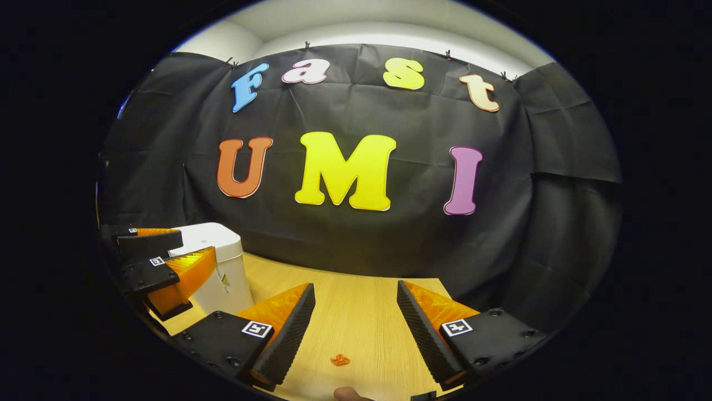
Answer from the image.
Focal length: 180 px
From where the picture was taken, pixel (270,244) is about 29.1 inches away.
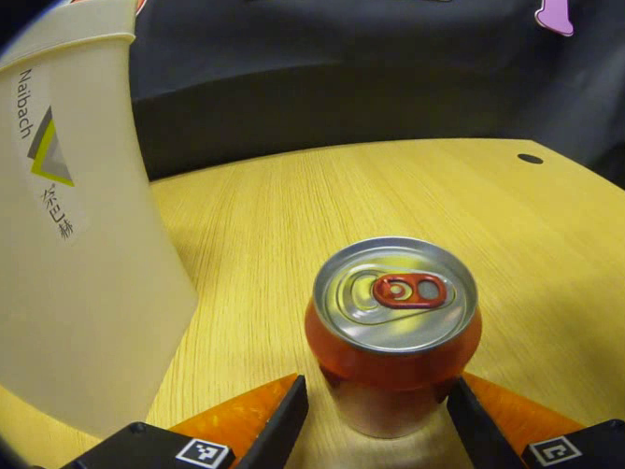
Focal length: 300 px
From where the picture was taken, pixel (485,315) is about 7.1 inches away.
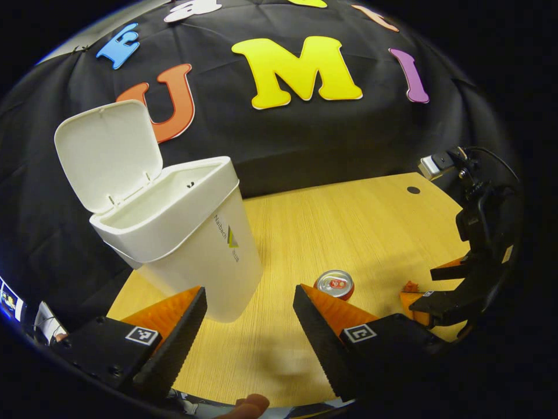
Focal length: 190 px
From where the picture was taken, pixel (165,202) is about 11.9 inches away.
